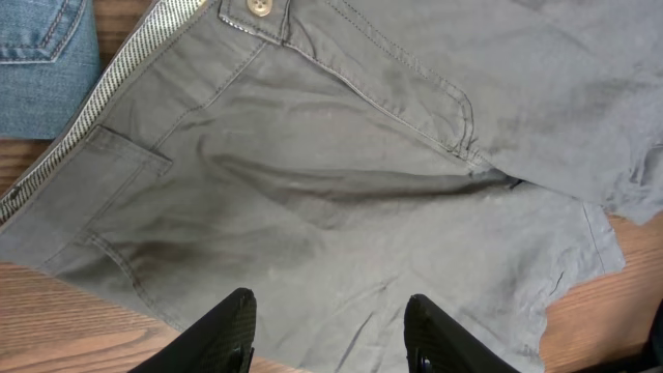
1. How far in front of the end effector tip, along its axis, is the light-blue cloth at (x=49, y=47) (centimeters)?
Approximately 10.4 centimeters.
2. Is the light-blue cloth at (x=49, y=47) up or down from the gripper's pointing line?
Shift up.
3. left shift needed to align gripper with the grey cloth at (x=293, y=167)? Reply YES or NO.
YES
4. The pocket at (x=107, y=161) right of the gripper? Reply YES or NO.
NO
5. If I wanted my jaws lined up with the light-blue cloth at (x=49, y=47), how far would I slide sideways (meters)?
Around 0.137 meters left.
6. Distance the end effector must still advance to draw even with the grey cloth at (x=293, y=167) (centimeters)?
16.2 centimeters along the approach axis.
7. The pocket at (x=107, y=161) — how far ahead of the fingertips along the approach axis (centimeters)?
12.6 centimeters in the pointing direction.
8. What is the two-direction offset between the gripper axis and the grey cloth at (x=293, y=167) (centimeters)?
The gripper should go 2.8 centimeters left and 2.5 centimeters down.
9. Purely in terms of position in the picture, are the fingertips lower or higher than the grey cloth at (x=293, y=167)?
In the picture, the fingertips appear lower than the grey cloth at (x=293, y=167).
